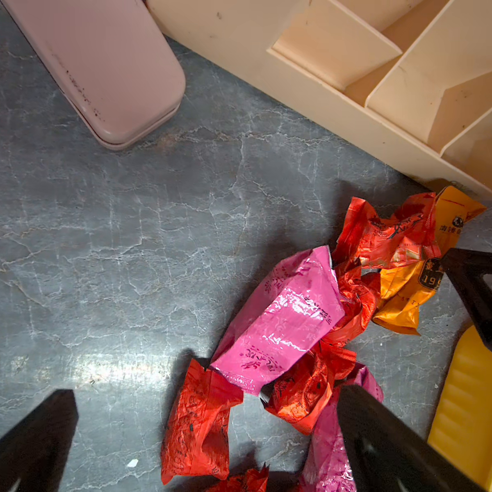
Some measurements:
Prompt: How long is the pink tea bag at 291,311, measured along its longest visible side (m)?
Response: 0.120 metres

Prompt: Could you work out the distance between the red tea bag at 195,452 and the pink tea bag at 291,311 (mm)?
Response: 119 millimetres

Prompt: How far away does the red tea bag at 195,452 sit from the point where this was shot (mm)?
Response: 201 millimetres

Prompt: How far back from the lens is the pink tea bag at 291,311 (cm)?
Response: 19.7 centimetres

